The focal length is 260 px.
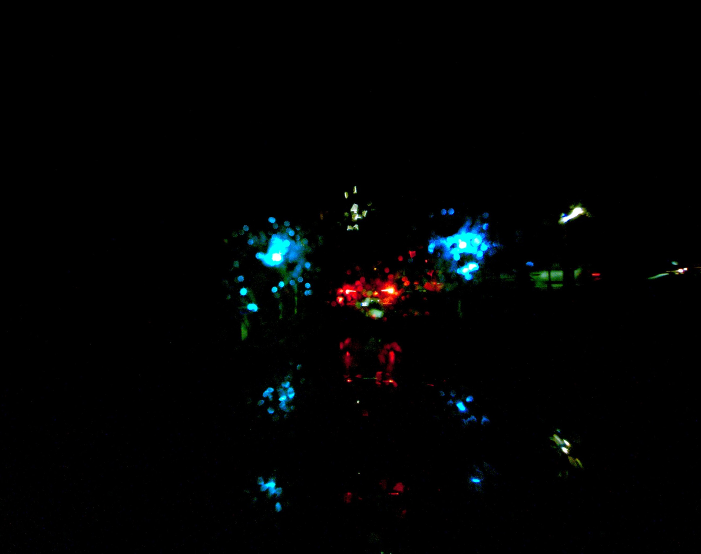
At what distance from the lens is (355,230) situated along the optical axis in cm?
3069

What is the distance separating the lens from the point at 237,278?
30.4 meters

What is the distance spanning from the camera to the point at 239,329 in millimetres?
7540

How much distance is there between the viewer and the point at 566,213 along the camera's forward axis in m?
15.4

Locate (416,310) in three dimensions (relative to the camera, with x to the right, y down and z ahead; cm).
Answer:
(289, 165, 1239)

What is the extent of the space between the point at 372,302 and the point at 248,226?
56.9 ft

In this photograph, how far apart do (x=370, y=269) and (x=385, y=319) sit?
72.4 ft

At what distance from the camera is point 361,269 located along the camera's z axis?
30.8 metres

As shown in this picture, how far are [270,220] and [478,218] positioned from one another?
14.7 m

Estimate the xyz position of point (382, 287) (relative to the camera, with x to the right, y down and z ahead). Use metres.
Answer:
(0.87, 0.39, 8.42)

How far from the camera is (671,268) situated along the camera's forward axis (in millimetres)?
31645

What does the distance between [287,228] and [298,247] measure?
260 centimetres

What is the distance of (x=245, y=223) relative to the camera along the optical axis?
856 inches

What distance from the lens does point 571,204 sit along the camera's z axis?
15.1 m

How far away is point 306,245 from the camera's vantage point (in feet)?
102

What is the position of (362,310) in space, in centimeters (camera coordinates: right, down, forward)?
(22, 110, 841)
